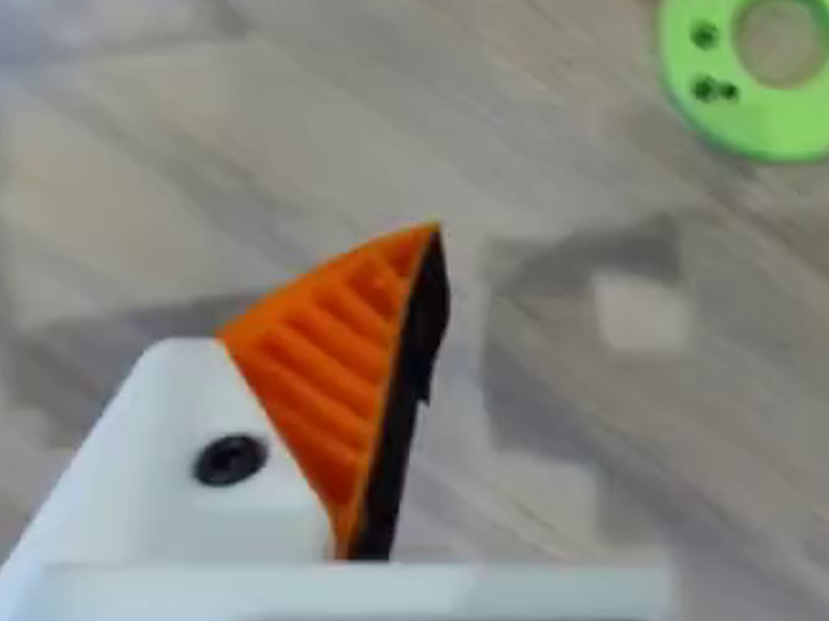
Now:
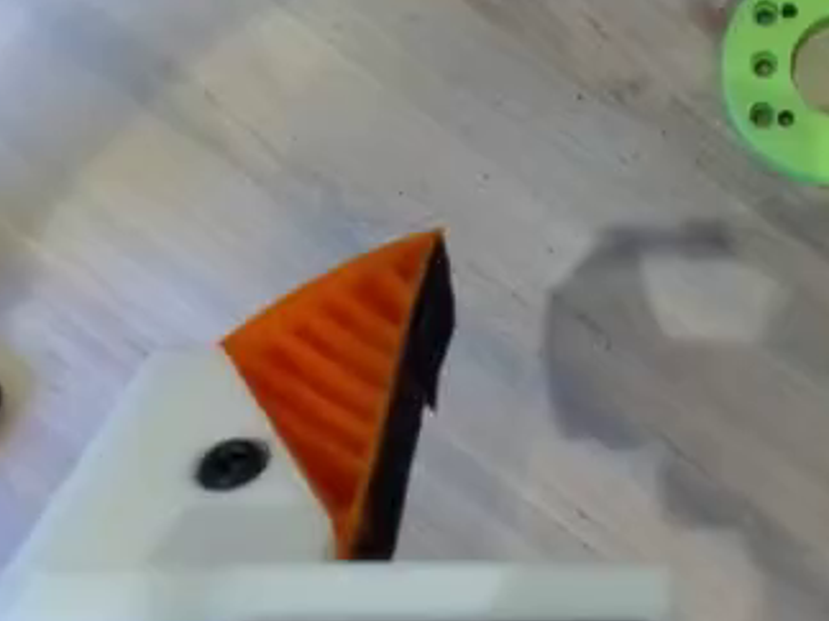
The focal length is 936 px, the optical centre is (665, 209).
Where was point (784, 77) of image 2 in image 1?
[725, 50]
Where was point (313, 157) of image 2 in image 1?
[227, 144]
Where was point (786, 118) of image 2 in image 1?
[730, 92]
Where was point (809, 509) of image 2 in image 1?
[763, 492]
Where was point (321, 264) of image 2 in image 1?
[239, 259]
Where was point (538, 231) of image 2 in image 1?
[474, 216]
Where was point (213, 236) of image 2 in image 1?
[118, 232]
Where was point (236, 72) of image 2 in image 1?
[139, 56]
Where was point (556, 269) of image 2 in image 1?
[494, 256]
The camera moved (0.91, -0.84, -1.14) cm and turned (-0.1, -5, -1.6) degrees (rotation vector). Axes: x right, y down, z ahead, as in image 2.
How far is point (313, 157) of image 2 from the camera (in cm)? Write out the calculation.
Match in image 1: (227, 144)
Lens distortion: small
Without the rotation = (227, 144) rotated by (0.1, 5, 1.6) degrees = (325, 134)
Parallax in y = 134 - 157 = -23 px
Pixels from centre = 134 - 209 = -75 px
Depth = (focal length × move down - pixels from centre × move ahead) / parallax = (936 × (-0.84) - (-75) × (-1.14)) / (-23) = (-786.24 - 85.5) / (-23) = -871.74 / (-23) = 37.9 cm
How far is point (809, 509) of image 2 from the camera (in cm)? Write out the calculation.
Match in image 1: (763, 492)
Lens distortion: small
Without the rotation = (763, 492) rotated by (0.1, 5, 1.6) degrees = (838, 498)
Parallax in x = 838 - 809 = 29 px
Pixels from centre = 838 - 665 = 173 px
Depth = (focal length × move right - pixels from centre × move ahead) / parallax = (936 × 0.91 - 173 × (-1.14)) / 29 = (851.76 - (-197.22)) / 29 = 1048.98 / 29 = 36.2 cm
